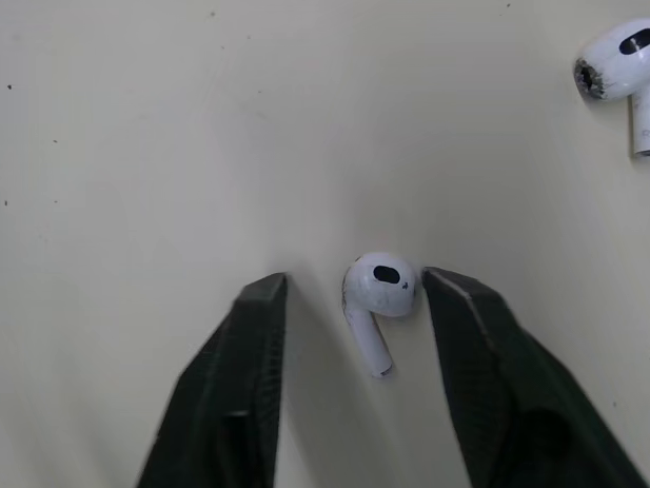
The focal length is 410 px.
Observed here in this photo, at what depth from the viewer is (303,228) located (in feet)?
0.333

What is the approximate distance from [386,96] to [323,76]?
1.6 cm

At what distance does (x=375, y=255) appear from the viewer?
0.100 m

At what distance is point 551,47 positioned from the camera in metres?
0.097

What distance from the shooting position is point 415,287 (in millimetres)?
101

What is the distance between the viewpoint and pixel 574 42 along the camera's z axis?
0.317 ft

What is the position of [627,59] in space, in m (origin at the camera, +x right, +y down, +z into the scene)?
(0.067, -0.041, 0.090)

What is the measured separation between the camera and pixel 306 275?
0.102 metres

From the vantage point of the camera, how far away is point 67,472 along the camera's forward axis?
0.346 ft

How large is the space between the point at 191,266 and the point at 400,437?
6.8 centimetres

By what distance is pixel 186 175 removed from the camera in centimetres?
10.2

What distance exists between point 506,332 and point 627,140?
6.8 cm

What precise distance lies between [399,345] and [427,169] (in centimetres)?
4.4

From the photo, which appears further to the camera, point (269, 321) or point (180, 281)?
point (180, 281)

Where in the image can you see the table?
(112, 115)

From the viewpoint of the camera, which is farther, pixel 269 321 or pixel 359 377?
pixel 359 377

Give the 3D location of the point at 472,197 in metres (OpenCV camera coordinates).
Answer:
(0.036, -0.011, 0.100)
